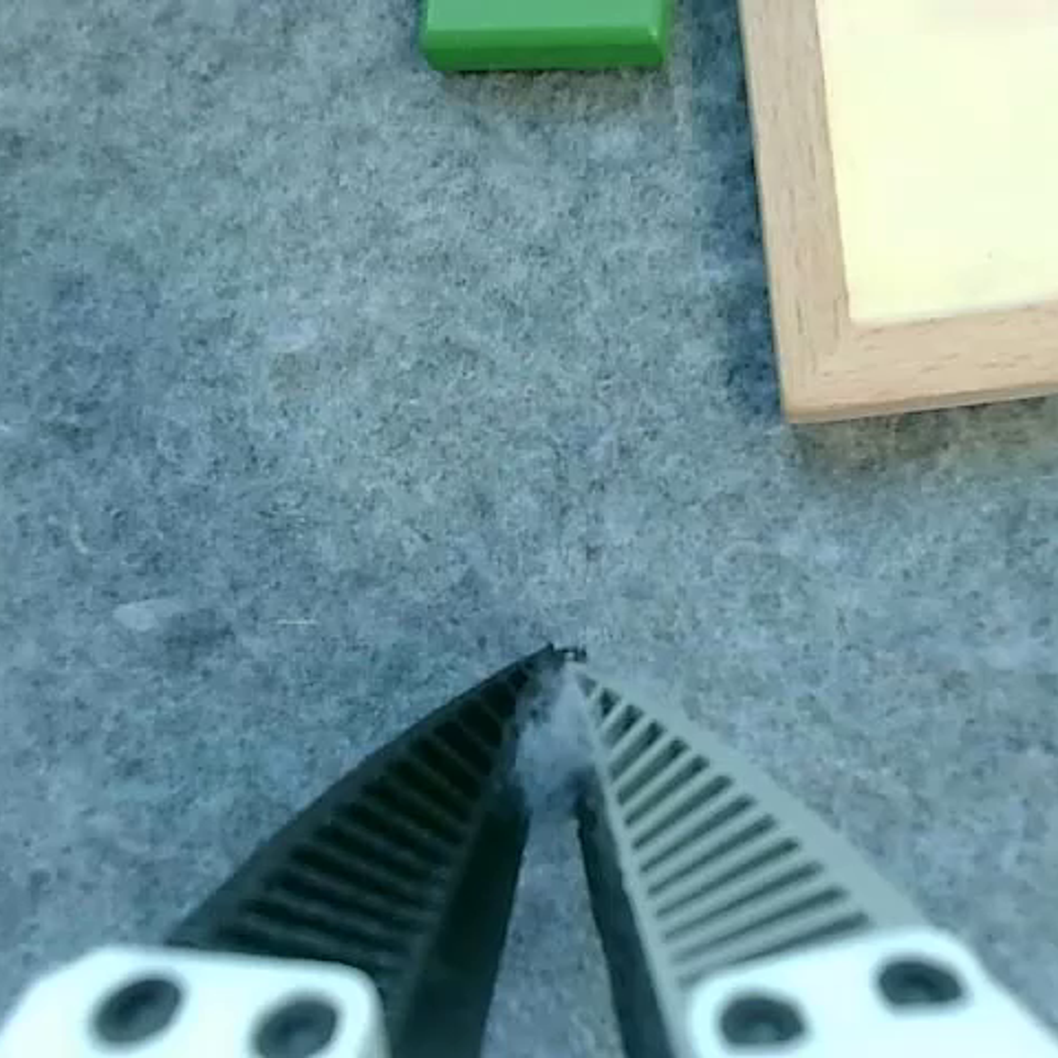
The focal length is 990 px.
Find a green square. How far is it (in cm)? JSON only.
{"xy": [541, 34], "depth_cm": 13.9}
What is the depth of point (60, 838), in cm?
15.0
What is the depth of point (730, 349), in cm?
13.8
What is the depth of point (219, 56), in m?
0.158
